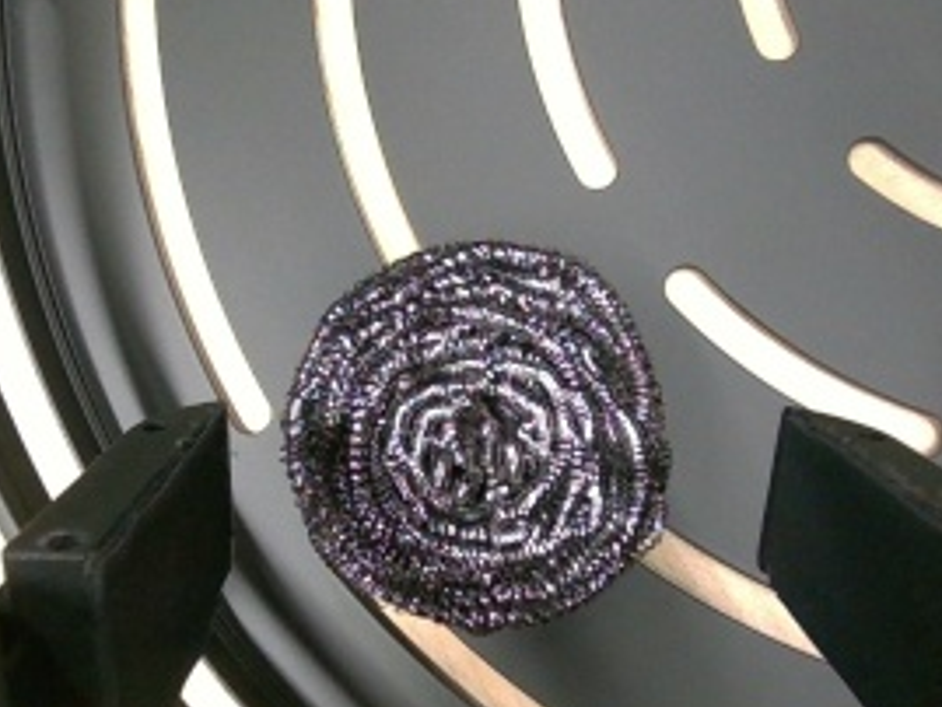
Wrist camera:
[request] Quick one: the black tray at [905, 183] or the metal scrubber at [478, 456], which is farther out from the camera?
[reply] The black tray, it's more distant.
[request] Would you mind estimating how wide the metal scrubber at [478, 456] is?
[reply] 5.5 centimetres or so.
